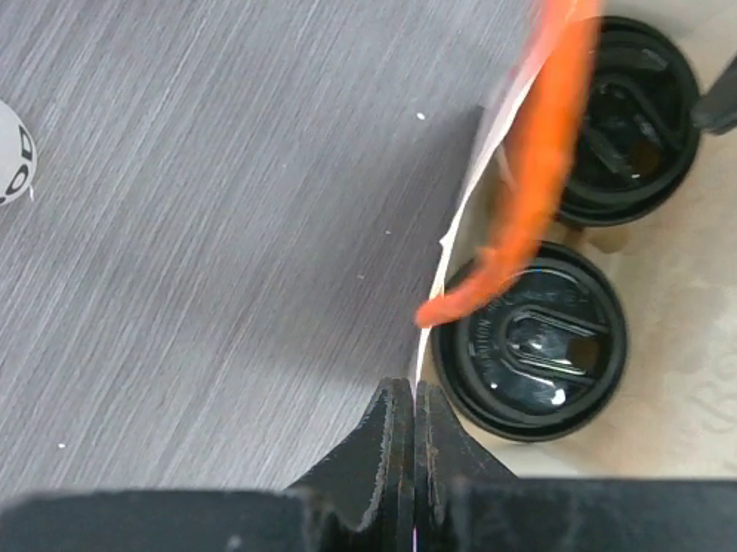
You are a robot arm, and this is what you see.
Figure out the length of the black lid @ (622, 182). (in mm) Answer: 83 mm
